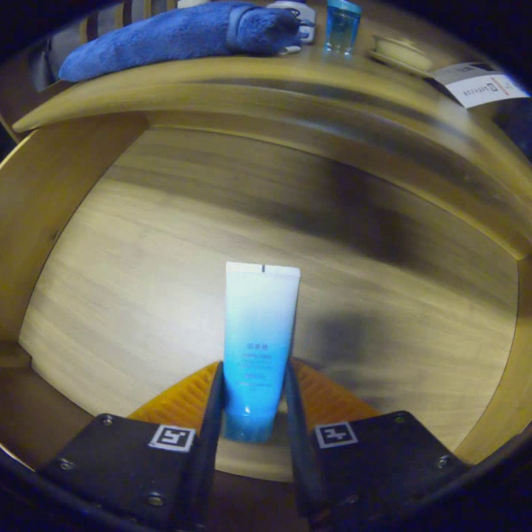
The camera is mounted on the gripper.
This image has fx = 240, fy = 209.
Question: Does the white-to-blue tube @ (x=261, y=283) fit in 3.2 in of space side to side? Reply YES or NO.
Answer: YES

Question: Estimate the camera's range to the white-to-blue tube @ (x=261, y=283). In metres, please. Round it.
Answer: That's 0.12 m.

